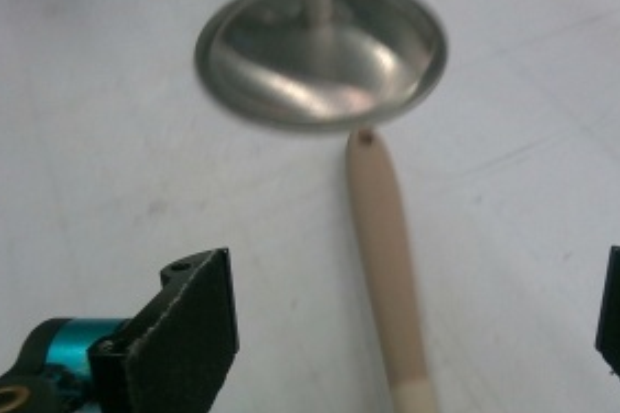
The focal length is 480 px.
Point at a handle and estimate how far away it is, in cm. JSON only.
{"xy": [372, 185], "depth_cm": 21.9}
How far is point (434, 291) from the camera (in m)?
0.196
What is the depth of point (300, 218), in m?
0.215
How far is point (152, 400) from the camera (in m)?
0.068
